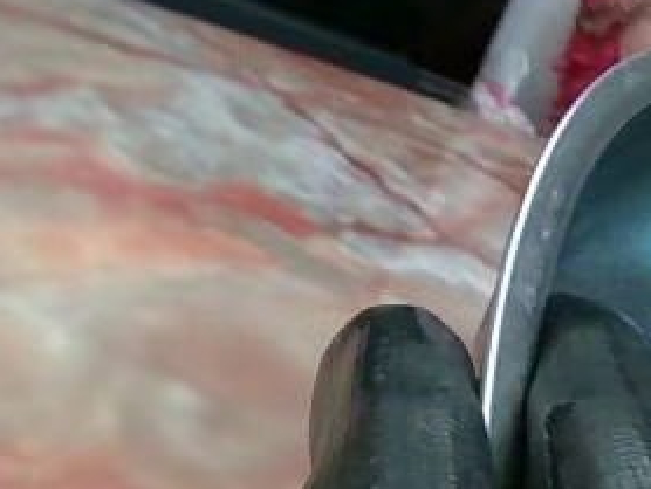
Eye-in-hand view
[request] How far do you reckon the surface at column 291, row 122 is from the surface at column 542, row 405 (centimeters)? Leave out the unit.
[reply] 57
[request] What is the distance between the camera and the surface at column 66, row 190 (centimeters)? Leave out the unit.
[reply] 44
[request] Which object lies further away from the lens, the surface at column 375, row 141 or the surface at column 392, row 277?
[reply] surface at column 375, row 141
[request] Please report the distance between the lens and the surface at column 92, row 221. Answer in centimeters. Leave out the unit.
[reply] 42
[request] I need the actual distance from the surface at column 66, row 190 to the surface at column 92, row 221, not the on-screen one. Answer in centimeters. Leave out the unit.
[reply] 3
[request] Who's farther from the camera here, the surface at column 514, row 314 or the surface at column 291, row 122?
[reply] surface at column 291, row 122
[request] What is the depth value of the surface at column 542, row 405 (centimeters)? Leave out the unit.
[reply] 8
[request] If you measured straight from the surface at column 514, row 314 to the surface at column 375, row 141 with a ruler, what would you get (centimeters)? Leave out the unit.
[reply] 59
